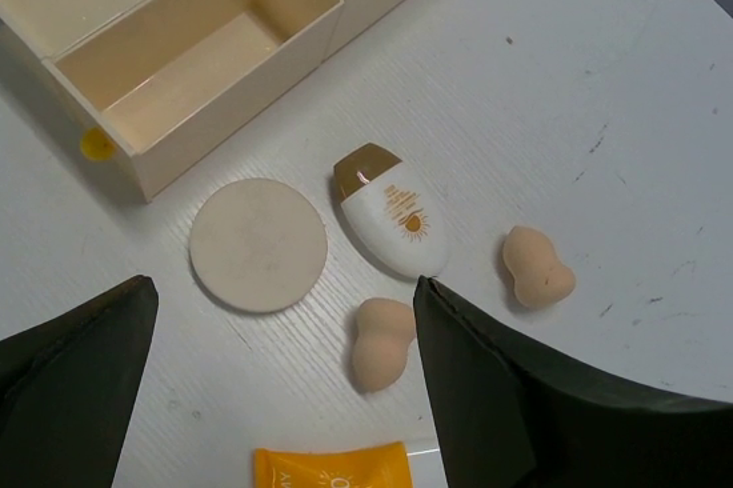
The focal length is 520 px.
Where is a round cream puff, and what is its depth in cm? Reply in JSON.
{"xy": [259, 244], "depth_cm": 33.5}
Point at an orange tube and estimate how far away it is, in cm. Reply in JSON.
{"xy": [333, 487], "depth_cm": 28.7}
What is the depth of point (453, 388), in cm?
11.2
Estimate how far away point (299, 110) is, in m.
0.380
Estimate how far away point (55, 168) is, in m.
0.335
